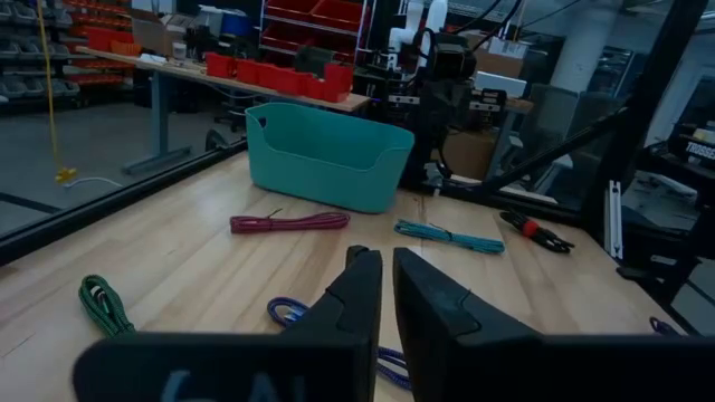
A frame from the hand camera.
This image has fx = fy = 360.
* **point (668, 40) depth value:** 59.3 centimetres.
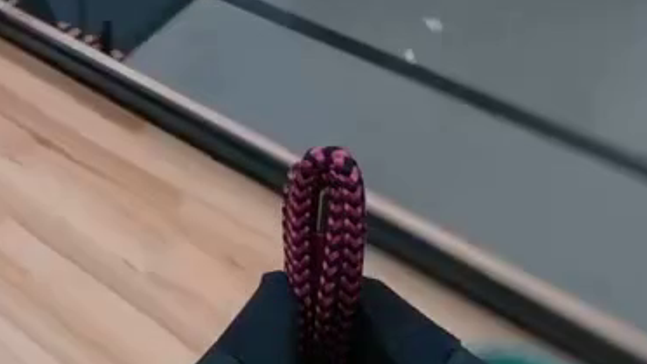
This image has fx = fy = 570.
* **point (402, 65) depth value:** 182.6 centimetres.
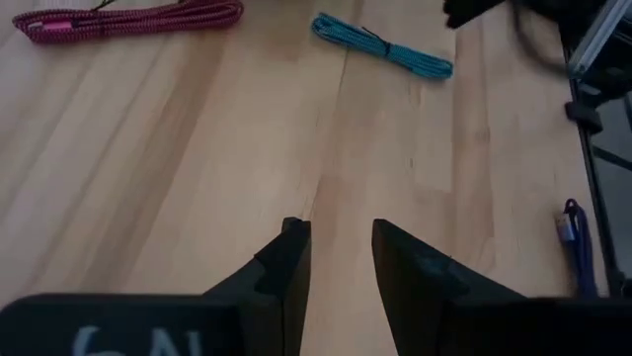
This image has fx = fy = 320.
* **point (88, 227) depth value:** 20.8 centimetres.
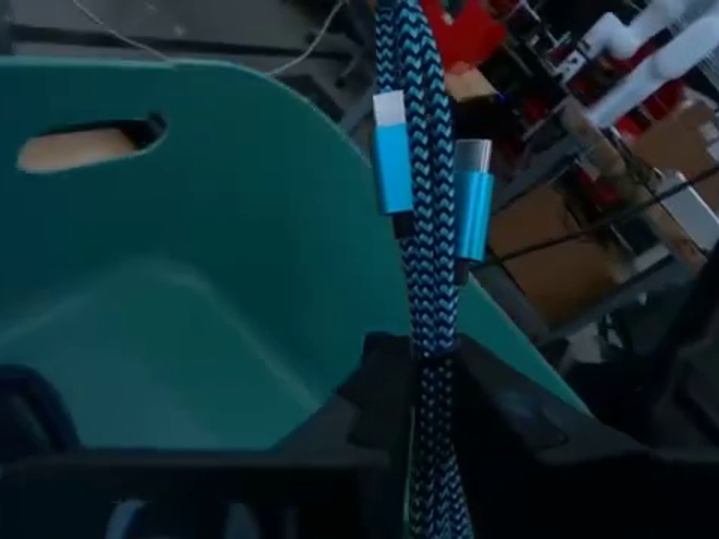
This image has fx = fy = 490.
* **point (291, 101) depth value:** 21.9 centimetres.
